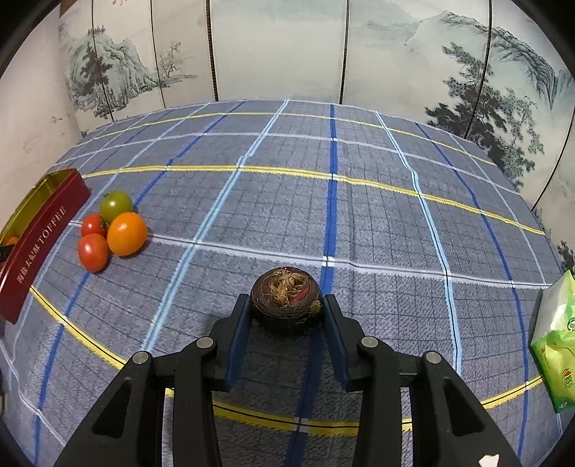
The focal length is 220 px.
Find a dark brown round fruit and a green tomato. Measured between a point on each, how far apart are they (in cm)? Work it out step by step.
Dark brown round fruit: at (286, 295), depth ≈ 10.5 cm
Green tomato: at (116, 203), depth ≈ 16.2 cm
Offset in the image plane ≈ 17.3 cm
Depth offset = 16.2 - 10.5 = 5.7 cm
Straight-line distance = sqrt(offset in the image plane^2 + depth offset^2) = sqrt(17.3^2 + 5.7^2) = 18.2 cm
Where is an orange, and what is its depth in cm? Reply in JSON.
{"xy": [128, 229], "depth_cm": 14.4}
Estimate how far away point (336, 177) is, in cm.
22.5
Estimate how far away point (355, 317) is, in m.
0.129
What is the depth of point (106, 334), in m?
0.113
